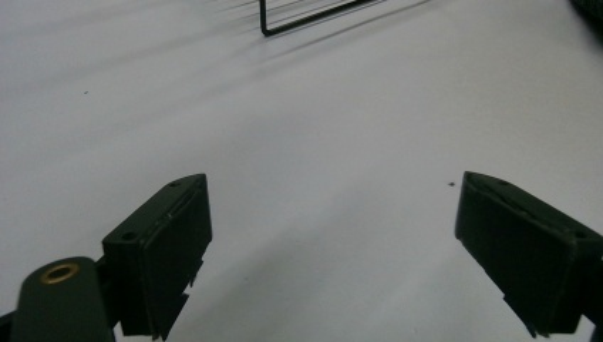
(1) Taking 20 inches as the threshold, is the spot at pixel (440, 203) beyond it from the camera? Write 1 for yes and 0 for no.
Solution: 0
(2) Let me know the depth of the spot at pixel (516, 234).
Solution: 2.9 inches
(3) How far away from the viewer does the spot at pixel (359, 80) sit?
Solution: 8.5 inches
